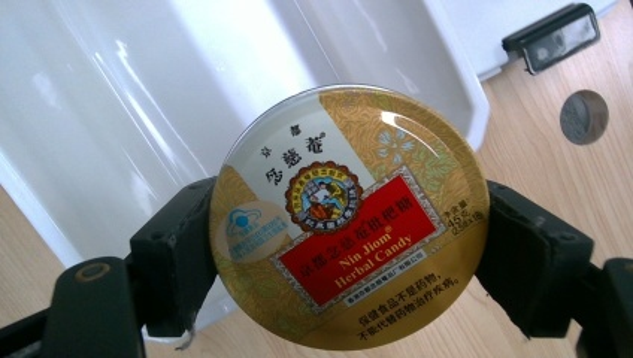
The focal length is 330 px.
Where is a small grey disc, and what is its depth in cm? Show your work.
Position in the image: (582, 118)
Opposite edges: (584, 90), (584, 143)
Span in the image = 143 - 90 = 53 px
Actual span ~ 4.8 cm
Distance from the camera = focal length * actual span / span in the image = 330 * 4.8 / 53 = 29.9 cm
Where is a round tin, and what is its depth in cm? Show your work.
Position in the image: (351, 217)
Opposite edges: (211, 217), (487, 217)
Span in the image = 487 - 211 = 276 px
Actual span ~ 6.3 cm
Distance from the camera = focal length * actual span / span in the image = 330 * 6.3 / 276 = 7.5 cm
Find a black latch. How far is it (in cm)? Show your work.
Position in the image: (554, 36)
Opposite edges: (520, 56), (596, 16)
Span in the image = sqrt((596 - 520)**2 + (56 - 16)**2) = 86 px
Actual span ~ 6.5 cm
Distance from the camera = focal length * actual span / span in the image = 330 * 6.5 / 86 = 24.9 cm
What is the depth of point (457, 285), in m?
0.076
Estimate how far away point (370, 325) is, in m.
0.076
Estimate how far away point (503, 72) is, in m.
0.273
